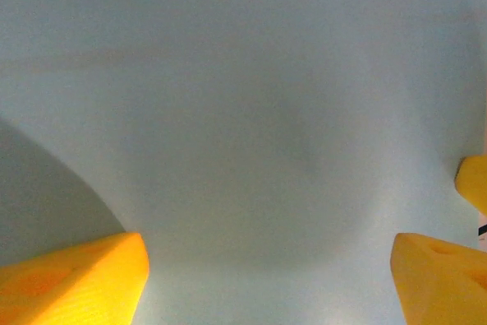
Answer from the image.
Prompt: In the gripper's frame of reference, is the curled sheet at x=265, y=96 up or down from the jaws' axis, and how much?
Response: 3.5 centimeters up

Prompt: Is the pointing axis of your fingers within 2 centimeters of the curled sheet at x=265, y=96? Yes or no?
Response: No

